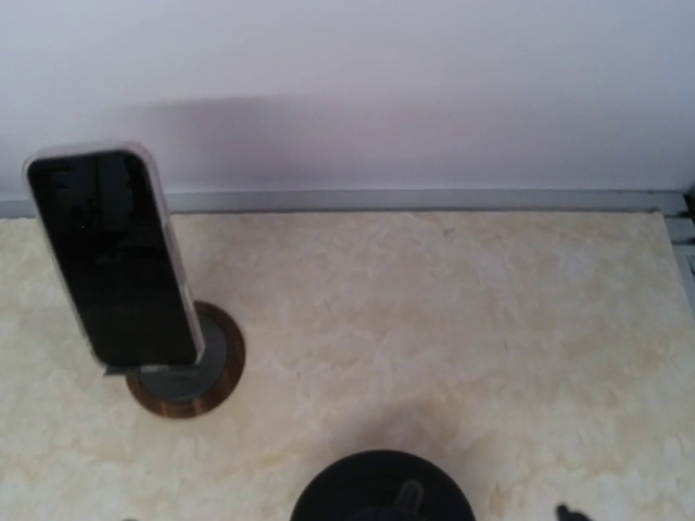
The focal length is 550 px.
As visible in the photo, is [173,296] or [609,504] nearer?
[173,296]

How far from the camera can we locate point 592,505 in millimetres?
342

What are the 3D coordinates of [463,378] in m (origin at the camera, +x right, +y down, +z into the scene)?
(0.088, 0.086, 0.395)

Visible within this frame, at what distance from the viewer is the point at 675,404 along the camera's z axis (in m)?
0.374

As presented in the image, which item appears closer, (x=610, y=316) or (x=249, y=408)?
(x=249, y=408)

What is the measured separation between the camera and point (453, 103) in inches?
15.95

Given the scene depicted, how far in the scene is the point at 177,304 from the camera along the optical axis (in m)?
0.312

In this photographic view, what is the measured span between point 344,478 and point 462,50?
0.955ft

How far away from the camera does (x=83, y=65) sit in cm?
37.3

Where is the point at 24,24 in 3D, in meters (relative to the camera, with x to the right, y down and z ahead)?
(-0.223, -0.166, 0.340)

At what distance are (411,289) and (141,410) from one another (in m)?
0.226

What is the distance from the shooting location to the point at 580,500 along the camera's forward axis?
34.4 centimetres

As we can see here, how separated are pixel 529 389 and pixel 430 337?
8.3 centimetres

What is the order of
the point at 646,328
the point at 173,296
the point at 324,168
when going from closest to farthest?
the point at 173,296, the point at 646,328, the point at 324,168

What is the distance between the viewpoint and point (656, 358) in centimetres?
39.4

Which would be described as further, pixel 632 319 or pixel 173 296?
pixel 632 319

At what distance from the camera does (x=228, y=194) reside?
1.643 feet

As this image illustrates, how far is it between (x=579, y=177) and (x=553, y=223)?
2.24 inches

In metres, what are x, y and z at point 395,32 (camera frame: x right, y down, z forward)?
(0.036, -0.152, 0.351)

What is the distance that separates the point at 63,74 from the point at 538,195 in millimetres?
411

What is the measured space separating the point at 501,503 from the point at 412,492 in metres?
0.083

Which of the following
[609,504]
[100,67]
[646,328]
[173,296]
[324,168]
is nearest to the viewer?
[173,296]

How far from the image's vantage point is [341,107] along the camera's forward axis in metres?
0.411
